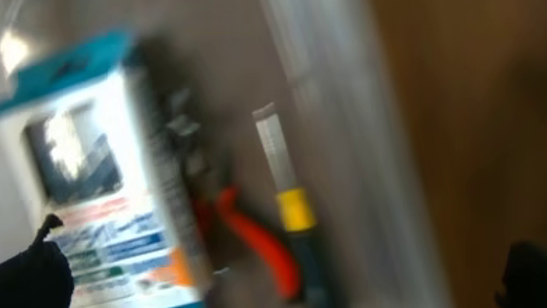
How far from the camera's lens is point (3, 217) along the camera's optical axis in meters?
0.266

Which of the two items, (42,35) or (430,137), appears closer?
(42,35)

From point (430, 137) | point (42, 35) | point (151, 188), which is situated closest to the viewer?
point (151, 188)

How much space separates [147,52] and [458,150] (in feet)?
0.651

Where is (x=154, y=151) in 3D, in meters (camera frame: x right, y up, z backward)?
(-0.058, 0.001, -0.225)

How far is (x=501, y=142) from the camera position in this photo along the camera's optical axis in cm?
28.6

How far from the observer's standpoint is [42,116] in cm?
21.5

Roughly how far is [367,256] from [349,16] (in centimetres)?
14.9

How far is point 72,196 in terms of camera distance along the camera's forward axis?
0.221 m

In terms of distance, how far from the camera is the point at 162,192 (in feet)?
0.726

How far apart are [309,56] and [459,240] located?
0.152 meters

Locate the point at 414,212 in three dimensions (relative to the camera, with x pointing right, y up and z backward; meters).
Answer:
(0.089, -0.036, -0.288)

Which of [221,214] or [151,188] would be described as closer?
[151,188]

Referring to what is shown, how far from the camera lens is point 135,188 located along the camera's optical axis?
0.212m

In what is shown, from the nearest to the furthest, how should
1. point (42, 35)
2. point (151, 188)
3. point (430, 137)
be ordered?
1. point (151, 188)
2. point (42, 35)
3. point (430, 137)

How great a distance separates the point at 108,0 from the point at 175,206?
0.401 ft

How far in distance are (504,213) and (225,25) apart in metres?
0.213

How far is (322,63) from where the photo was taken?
0.268 m

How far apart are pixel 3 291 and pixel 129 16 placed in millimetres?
207

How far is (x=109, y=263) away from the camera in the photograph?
222 millimetres

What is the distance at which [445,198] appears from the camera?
28.8cm

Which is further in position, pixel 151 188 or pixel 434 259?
pixel 434 259

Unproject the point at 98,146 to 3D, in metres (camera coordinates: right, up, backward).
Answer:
(-0.081, 0.004, -0.212)
